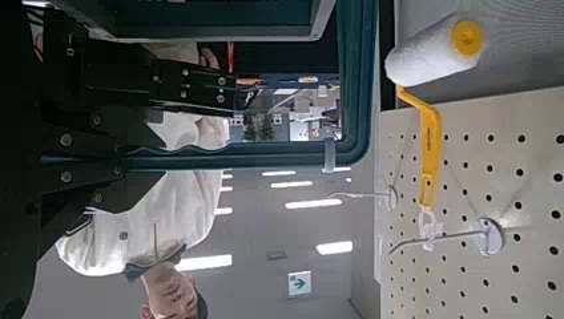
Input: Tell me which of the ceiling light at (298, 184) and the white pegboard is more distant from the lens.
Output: ceiling light
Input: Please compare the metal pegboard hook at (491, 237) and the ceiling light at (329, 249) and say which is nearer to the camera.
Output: metal pegboard hook
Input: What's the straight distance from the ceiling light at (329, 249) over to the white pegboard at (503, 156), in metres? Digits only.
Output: 3.209
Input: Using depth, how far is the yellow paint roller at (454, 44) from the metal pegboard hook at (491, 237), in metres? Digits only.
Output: 0.187
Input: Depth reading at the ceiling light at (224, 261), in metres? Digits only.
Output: 3.175
